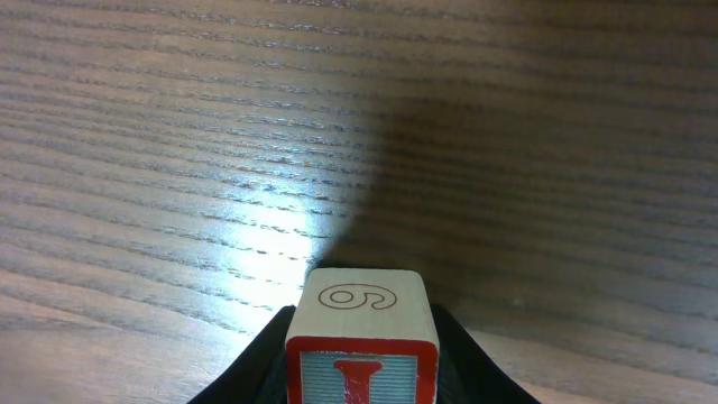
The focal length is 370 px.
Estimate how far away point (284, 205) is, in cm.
9.9
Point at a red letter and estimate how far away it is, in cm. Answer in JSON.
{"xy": [357, 370], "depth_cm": 7.0}
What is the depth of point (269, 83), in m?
0.09
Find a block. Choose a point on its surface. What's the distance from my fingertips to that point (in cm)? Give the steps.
Where the fingertips would meet: pixel (354, 334), depth ≈ 9.5 cm
Block: pixel (362, 340), depth ≈ 6.9 cm
Forward = object depth − fingertip depth = 6.9 − 9.5 = -2.6 cm
Right of the fingertips ≈ 0.2 cm
Down from the fingertips ≈ -0.8 cm
Straight-line distance = √(forward² + right² + down²) = √((-2.6)² + 0.2² + (-0.8)²) = 2.7 cm
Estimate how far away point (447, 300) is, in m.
0.10
